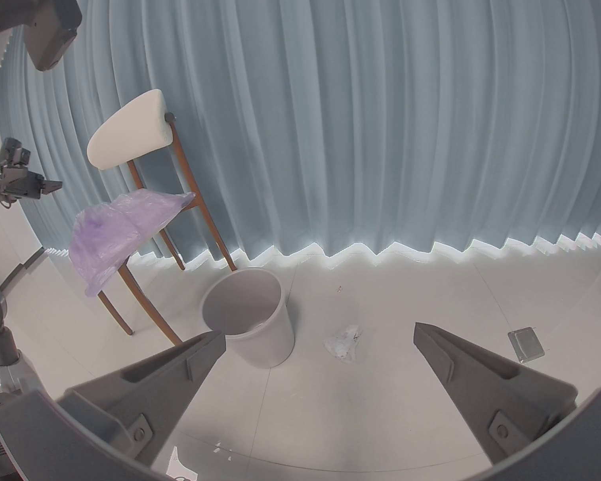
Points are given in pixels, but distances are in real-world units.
| the point at (x=165, y=126)–the point at (x=260, y=58) distance | 36 cm. |
| the point at (x=507, y=193) depth estimate | 55 cm. |
| the point at (x=251, y=84) compared to the point at (x=344, y=392), nearer | The point at (x=344, y=392). |
